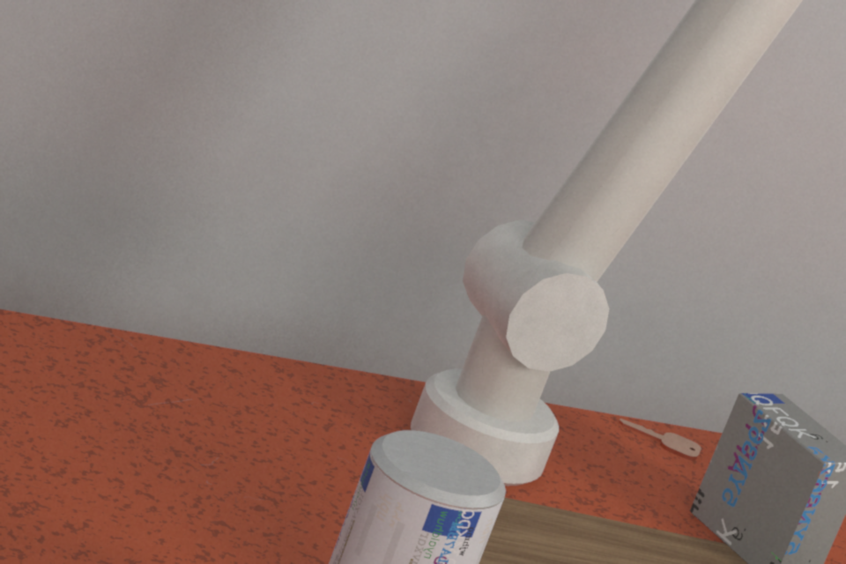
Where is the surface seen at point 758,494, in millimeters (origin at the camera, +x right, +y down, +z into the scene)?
(193, 123, 1544)

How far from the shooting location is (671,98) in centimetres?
147.9

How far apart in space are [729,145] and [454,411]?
0.38m

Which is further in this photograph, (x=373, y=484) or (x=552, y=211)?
(x=552, y=211)

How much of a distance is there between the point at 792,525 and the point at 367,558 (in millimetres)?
372

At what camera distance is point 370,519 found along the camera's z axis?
123.2 centimetres

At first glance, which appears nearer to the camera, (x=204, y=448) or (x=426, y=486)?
(x=426, y=486)

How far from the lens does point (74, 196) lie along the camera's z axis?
1.68 m

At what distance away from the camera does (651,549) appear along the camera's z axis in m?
1.52

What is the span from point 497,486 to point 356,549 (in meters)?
0.07

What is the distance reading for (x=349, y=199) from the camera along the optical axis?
5.706ft

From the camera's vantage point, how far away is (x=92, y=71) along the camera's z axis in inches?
64.84

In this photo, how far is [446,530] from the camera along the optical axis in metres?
1.22

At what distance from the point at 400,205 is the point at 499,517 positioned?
0.32m

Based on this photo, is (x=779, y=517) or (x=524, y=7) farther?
(x=524, y=7)

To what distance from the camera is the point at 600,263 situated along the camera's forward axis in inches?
59.40

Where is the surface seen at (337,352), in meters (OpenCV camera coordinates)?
(-0.057, 0.047, 1.789)

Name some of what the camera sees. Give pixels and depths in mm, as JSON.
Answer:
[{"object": "key", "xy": [668, 441], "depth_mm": 1670}]
